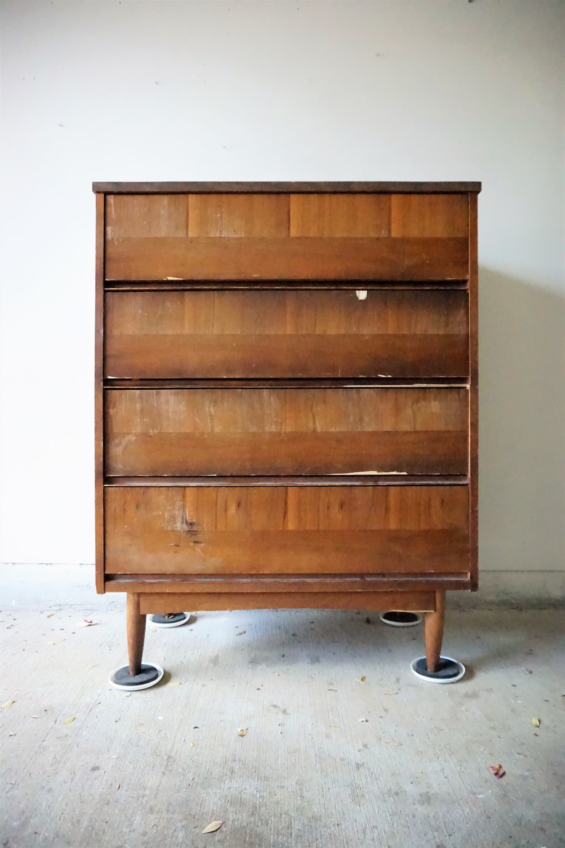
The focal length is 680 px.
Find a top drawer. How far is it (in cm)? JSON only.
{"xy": [286, 236], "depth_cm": 153.2}
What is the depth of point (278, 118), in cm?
204.3
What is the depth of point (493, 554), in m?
2.097
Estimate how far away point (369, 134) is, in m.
2.043
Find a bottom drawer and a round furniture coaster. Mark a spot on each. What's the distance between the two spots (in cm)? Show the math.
Bottom drawer: at (286, 528), depth ≈ 155.1 cm
Round furniture coaster: at (137, 679), depth ≈ 162.7 cm
Offset across the image ≈ 51.2 cm
Depth offset = 162.7 - 155.1 = 7.6 cm
Total distance = √(offset across the image² + depth offset²) = √(51.2² + 7.6²) = 51.8 cm
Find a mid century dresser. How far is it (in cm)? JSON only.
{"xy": [286, 399], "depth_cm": 154.5}
